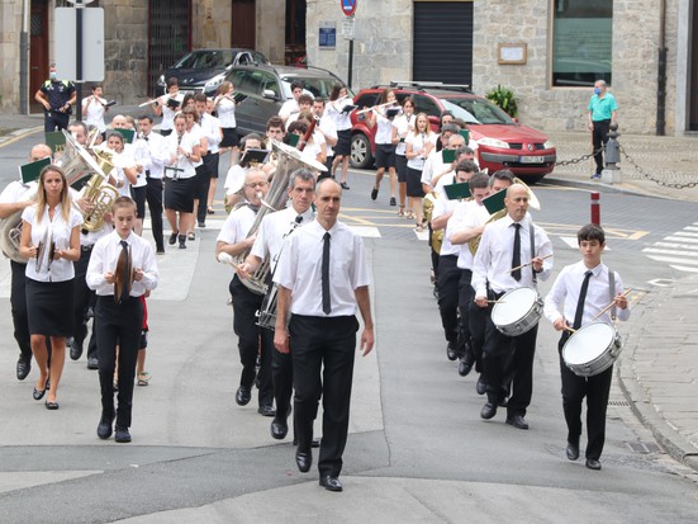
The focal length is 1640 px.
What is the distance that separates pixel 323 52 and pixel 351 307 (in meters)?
33.5

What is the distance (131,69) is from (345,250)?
128ft

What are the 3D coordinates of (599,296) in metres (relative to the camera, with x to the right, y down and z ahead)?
(1.67, 0.23, 10.98)

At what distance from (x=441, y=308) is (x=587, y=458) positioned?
3.71 meters

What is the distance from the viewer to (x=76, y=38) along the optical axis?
16.5 meters

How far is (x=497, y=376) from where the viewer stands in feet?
40.0

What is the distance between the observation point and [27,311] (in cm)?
1226

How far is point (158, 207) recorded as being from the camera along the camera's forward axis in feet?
63.5

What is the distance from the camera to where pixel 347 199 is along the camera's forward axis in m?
26.2

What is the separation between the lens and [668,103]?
3857 cm

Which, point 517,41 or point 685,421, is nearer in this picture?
point 685,421

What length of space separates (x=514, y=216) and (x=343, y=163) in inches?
603

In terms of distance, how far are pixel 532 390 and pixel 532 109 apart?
27.1 m

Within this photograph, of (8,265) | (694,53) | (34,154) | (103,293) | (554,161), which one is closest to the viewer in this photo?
(103,293)

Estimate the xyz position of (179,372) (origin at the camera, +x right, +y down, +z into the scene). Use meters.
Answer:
(-1.40, 0.91, 13.47)

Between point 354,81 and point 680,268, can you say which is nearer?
point 680,268

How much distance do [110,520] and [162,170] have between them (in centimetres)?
1096

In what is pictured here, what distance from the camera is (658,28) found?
38252 mm

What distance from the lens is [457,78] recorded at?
4116 cm

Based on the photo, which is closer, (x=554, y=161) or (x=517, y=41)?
(x=554, y=161)

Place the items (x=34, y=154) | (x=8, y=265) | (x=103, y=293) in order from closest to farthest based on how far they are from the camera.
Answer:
(x=103, y=293) < (x=34, y=154) < (x=8, y=265)

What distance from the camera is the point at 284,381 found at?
11.0 meters

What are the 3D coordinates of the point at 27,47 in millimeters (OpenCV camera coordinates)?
(-8085, -5380, 41028)
